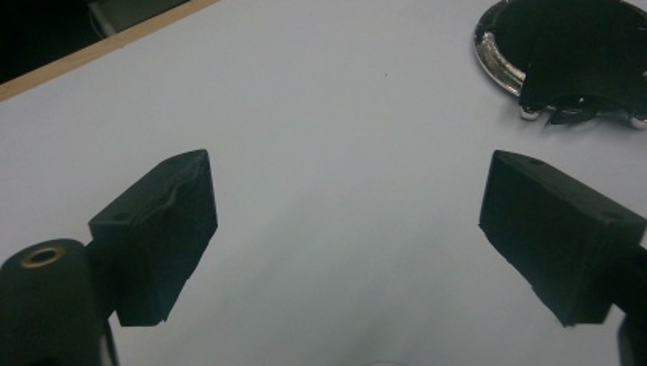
the point at column 535, row 155 depth (from camera) - 20.0 cm
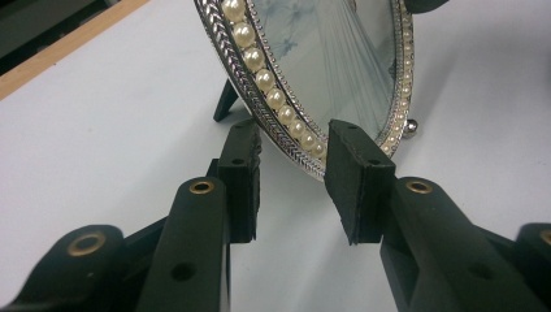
the point at column 215, row 69 depth (from camera) - 26.0 cm
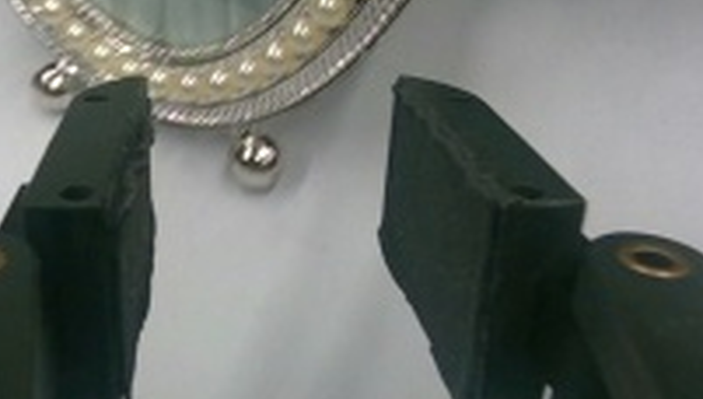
the point at column 281, row 337 depth (from camera) - 15.0 cm
